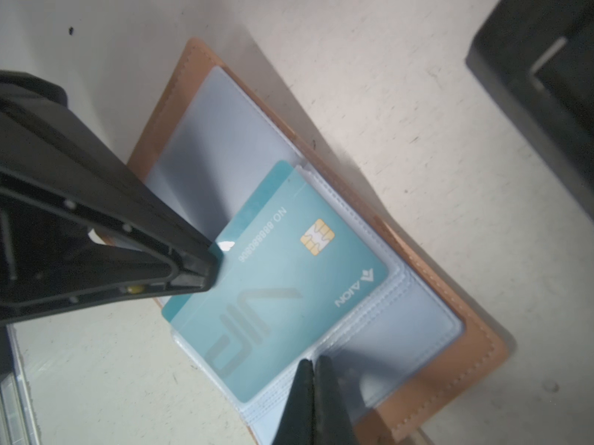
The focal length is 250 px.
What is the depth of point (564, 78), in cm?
6.3
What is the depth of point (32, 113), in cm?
8.4
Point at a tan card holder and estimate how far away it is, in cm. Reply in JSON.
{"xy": [475, 354], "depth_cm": 8.1}
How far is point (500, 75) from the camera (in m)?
0.068
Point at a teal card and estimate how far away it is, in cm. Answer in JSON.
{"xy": [299, 269], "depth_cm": 9.3}
